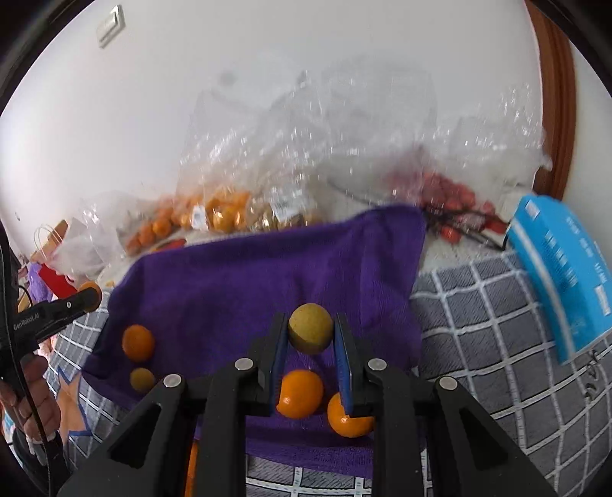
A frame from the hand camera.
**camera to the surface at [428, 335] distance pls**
It's about 16.1 centimeters away.

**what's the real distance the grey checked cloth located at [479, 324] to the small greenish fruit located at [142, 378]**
It's about 30.8 centimeters.

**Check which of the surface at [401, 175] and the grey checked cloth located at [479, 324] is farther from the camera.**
the surface at [401, 175]

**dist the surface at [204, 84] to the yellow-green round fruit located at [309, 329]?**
Approximately 40.4 centimeters.

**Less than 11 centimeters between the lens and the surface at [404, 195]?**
No.

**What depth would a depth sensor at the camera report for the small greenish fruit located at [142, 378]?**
Close to 16.2 centimeters.

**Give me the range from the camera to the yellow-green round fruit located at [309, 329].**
It's about 10.5 centimeters away.

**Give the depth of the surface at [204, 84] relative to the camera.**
27.8 centimeters or so.

